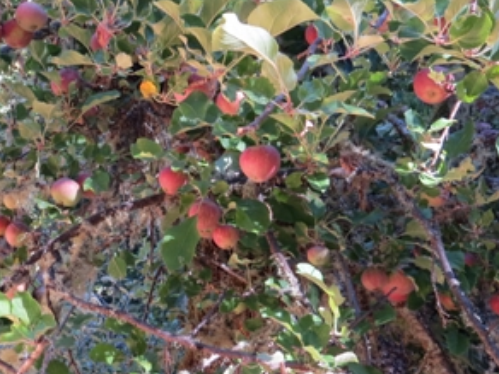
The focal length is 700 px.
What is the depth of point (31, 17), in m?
1.411
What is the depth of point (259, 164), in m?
1.228
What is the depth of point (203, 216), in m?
1.384
